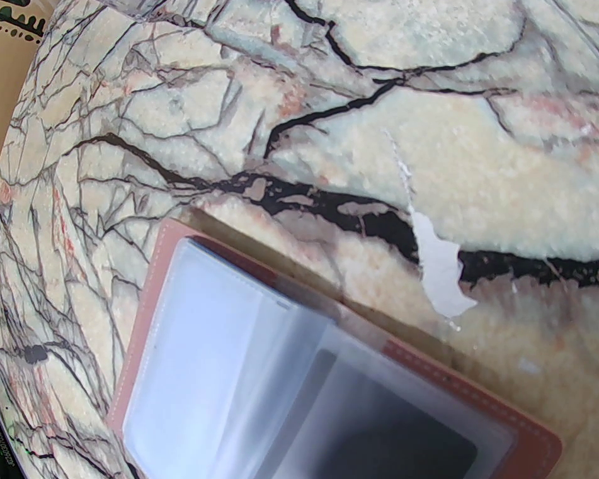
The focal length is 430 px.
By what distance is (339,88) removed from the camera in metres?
0.137

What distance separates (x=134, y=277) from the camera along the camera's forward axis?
0.612ft

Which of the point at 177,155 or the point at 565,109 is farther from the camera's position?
the point at 177,155

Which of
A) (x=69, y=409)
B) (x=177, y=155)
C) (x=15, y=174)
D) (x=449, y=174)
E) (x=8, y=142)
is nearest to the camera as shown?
(x=449, y=174)

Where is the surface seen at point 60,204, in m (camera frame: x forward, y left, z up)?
(0.253, 0.160, 0.026)

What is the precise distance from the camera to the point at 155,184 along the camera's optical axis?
188mm

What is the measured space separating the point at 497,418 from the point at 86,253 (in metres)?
0.218

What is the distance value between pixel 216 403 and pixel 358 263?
2.50 inches

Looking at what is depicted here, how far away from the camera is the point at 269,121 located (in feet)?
0.503

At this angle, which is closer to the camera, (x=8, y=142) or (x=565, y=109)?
(x=565, y=109)

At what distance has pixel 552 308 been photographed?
0.089 metres

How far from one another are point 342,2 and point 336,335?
0.119m

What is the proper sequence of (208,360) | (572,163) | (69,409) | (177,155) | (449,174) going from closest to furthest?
(572,163) → (449,174) → (208,360) → (177,155) → (69,409)

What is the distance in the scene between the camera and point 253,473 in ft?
0.385

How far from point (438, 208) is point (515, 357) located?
0.149ft

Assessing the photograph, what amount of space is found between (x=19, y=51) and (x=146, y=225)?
45.3 cm

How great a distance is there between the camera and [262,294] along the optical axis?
0.413ft

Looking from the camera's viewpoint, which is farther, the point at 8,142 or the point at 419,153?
the point at 8,142

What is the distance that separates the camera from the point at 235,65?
169 mm

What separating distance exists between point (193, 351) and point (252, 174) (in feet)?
0.219

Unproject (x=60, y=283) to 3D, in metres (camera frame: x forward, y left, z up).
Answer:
(0.236, 0.149, -0.027)

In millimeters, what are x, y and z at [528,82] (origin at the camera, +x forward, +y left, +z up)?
(99, -67, 45)

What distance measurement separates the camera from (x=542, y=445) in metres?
0.080
